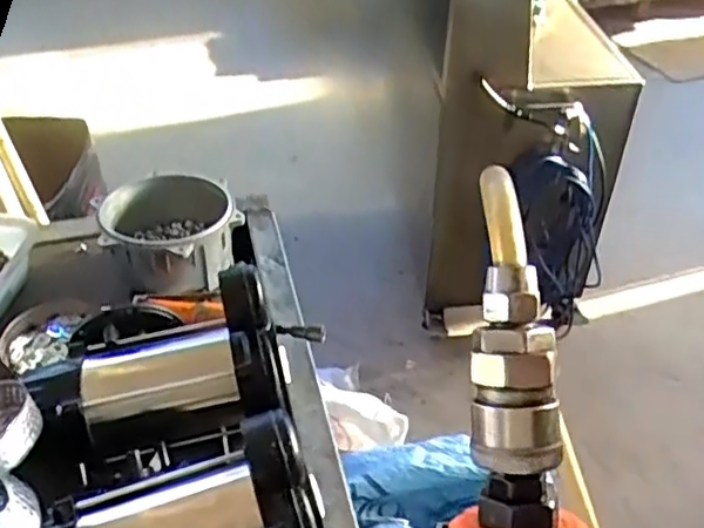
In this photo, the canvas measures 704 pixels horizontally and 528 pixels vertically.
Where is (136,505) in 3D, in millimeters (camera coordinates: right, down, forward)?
(-166, 186, 571)

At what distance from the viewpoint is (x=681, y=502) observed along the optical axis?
5.642ft

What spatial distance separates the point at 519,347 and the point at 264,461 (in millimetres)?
370

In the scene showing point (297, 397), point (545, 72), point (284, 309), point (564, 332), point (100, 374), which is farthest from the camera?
point (564, 332)

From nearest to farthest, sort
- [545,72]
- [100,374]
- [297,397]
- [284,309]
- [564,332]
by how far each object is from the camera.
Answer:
[100,374], [297,397], [284,309], [545,72], [564,332]

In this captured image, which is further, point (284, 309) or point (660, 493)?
point (660, 493)

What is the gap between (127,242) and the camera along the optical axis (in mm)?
790

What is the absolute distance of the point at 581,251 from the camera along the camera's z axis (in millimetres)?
1762

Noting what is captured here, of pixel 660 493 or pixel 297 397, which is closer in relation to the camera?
pixel 297 397

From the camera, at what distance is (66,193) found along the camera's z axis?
5.643ft

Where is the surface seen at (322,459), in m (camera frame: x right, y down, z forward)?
(-0.028, 0.182, 0.691)

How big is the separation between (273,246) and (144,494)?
1.391 feet

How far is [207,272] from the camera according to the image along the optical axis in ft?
2.724

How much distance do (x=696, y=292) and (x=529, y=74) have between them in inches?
44.32

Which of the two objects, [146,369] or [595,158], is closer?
[146,369]

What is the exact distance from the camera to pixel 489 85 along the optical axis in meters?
1.504

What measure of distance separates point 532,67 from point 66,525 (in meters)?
1.324

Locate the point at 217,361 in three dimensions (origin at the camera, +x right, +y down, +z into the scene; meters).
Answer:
(-0.120, 0.088, 0.665)

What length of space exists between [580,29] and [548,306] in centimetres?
73.8

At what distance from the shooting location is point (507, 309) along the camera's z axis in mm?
182

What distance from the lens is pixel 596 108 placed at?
1.650m

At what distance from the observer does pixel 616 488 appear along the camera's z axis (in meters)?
1.695

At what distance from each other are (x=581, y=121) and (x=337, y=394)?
795 millimetres
